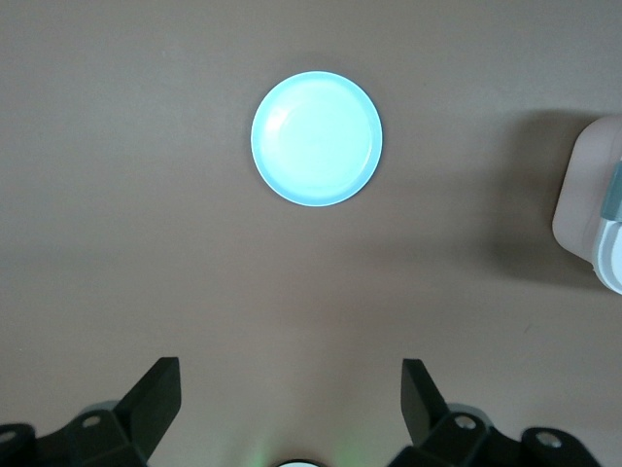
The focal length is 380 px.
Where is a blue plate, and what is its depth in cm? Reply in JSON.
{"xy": [316, 139], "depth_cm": 54.3}
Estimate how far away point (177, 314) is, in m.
0.623
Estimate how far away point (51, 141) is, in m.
0.560
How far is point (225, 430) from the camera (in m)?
0.675
